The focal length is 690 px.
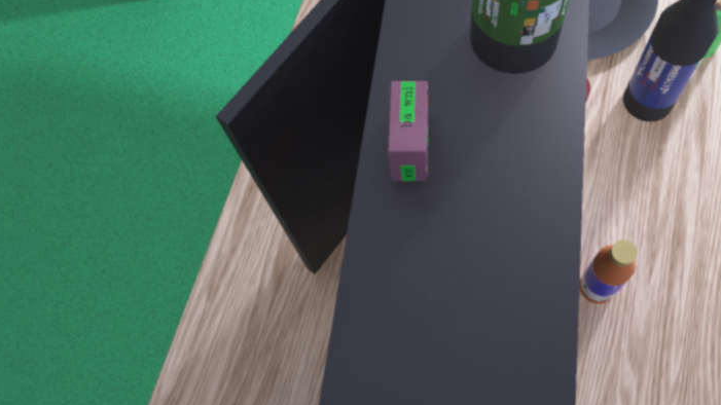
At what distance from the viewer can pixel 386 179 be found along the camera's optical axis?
1.809 feet

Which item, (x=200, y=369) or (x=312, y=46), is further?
(x=200, y=369)

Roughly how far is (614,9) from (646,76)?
213mm

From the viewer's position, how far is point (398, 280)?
0.518 meters

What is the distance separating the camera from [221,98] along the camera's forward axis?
87.16 inches

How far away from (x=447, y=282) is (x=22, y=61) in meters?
2.248

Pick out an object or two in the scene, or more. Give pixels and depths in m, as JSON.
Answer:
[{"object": "box", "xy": [408, 131], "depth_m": 0.507}, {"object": "bottle", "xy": [609, 271], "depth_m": 0.828}]

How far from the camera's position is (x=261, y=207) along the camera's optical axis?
1.045 m

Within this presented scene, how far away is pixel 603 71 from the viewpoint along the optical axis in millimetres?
1073

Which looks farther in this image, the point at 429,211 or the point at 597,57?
the point at 597,57

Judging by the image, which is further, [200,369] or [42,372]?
[42,372]

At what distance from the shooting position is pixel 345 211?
949 millimetres

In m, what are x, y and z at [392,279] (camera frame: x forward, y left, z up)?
(0.519, -0.024, -0.058)

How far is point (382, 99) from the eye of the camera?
1.905 feet

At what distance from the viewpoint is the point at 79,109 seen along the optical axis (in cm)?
225.2

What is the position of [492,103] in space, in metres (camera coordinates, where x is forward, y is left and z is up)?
(0.568, -0.110, 0.083)

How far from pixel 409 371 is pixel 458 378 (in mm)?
35

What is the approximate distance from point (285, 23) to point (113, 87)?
59.2cm
